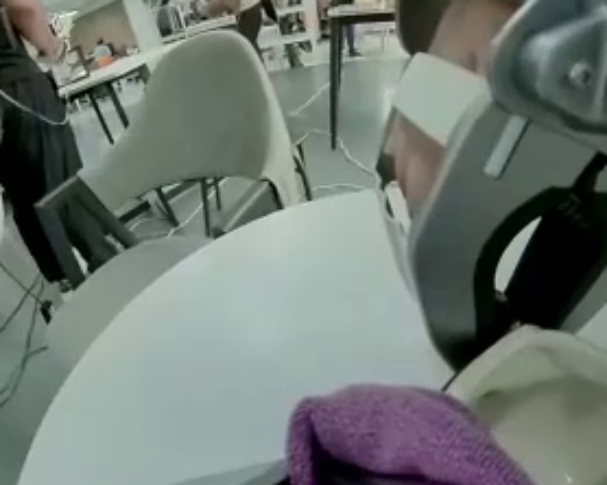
Can the camera see the cloth right now?
Yes.
the depth at the spot at x=84, y=431? Round it.
16 cm.
